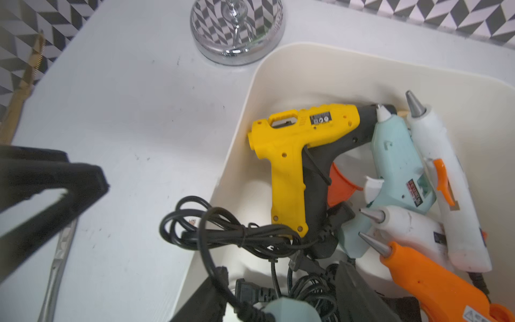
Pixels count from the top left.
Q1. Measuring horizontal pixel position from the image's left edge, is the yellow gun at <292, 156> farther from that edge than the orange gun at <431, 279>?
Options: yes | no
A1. no

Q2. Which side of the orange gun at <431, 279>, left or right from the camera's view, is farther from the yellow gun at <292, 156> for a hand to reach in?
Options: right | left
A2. right

